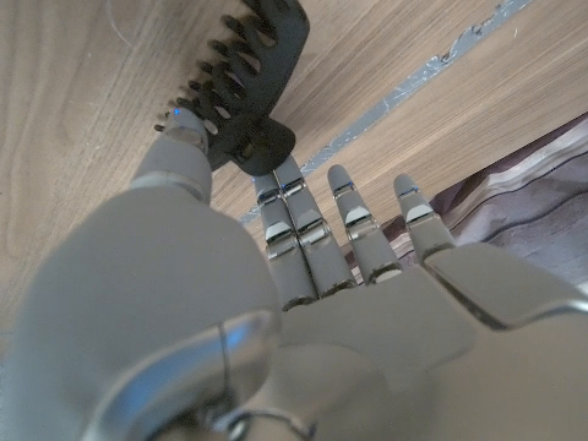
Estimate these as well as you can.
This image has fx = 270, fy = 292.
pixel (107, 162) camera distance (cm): 20.8
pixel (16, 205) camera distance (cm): 22.6
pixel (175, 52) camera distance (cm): 15.1
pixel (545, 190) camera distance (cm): 35.1
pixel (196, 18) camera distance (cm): 13.9
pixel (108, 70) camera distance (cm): 15.3
